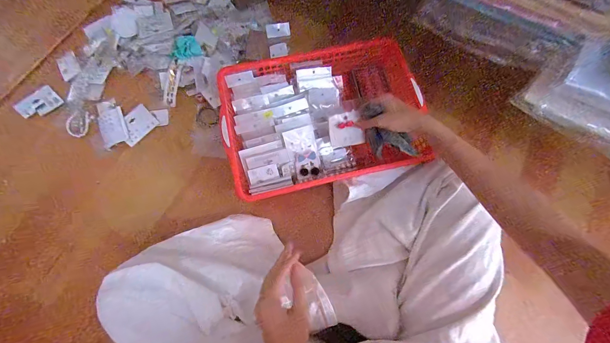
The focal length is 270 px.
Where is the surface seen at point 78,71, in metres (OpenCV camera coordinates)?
(-0.543, -0.238, 0.652)

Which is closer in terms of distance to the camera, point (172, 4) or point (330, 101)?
point (330, 101)

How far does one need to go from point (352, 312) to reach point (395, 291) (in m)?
0.081

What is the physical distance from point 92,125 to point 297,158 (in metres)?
0.477

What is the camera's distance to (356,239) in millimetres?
511

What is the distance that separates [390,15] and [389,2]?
23mm

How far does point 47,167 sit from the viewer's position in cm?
57.1

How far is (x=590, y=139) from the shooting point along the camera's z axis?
0.446 metres

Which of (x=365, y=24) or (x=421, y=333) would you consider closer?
(x=421, y=333)

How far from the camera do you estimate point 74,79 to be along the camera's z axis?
2.122 feet

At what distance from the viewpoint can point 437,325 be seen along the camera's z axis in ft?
1.447

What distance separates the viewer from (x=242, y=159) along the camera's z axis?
54.5 centimetres

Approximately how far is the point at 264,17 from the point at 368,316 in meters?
0.707

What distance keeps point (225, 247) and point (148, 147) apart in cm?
31.8

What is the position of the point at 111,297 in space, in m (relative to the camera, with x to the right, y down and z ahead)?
(-0.277, 0.180, 0.391)

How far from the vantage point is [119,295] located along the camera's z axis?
0.391 meters

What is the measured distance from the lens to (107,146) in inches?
23.97

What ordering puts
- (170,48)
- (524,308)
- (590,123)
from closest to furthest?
(590,123)
(524,308)
(170,48)

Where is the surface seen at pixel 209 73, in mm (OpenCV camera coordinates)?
(-223, -228, 638)

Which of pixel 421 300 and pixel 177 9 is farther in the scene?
pixel 177 9

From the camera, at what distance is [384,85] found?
629mm

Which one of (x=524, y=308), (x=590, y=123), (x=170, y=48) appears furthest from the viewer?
(x=170, y=48)
